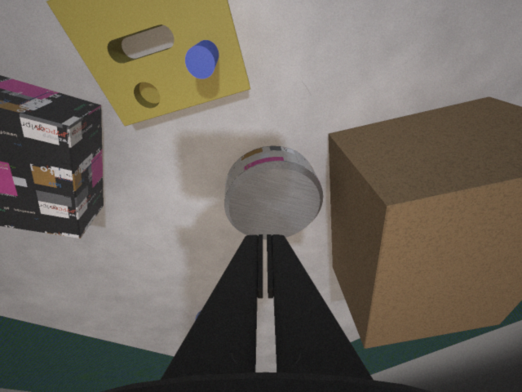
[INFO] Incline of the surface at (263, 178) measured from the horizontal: 0 deg
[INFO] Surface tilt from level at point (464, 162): 90 deg
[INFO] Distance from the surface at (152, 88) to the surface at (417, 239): 19 cm
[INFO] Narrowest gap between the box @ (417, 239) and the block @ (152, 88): 8 cm
